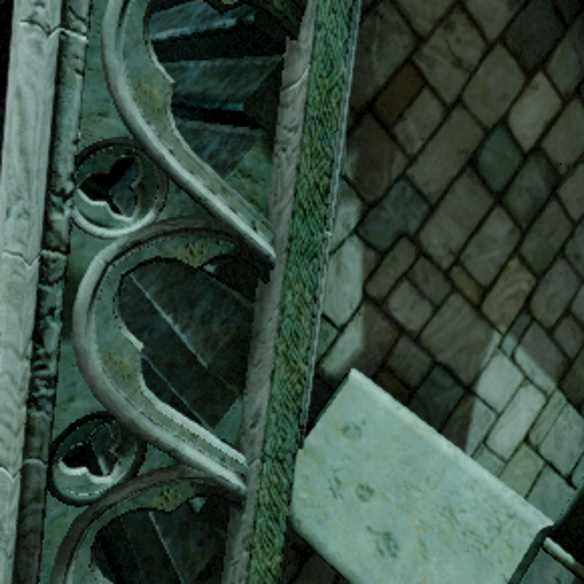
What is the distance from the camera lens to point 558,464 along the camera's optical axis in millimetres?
4464

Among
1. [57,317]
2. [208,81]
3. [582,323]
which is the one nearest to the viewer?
[57,317]

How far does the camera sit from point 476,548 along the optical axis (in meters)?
3.04

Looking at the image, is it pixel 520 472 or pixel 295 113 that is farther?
pixel 520 472

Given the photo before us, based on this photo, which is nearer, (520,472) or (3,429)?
(3,429)

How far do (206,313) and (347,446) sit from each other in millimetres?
957

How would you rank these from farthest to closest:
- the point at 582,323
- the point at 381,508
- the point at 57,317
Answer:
the point at 582,323
the point at 381,508
the point at 57,317

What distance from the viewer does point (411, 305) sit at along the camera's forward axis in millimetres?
3492

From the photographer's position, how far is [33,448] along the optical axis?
8.65 ft

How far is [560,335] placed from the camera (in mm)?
4122

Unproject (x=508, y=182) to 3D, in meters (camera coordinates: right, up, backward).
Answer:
(1.24, 0.63, -3.55)

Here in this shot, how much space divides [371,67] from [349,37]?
1.08 feet

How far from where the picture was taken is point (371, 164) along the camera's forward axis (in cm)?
311

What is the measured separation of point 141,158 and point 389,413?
1.72m

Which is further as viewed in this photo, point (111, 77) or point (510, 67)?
point (510, 67)

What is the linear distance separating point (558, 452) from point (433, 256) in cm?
189

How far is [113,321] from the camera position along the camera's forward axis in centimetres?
268

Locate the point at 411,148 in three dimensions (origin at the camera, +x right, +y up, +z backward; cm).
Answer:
(62, 74, -318)

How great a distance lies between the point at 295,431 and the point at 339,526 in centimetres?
51

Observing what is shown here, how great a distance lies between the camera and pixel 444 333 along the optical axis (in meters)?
3.65

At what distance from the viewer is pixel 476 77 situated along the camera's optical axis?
3.24 metres

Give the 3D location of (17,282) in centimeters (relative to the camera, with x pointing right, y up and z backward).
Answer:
(-94, 5, -232)

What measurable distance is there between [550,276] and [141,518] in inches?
116
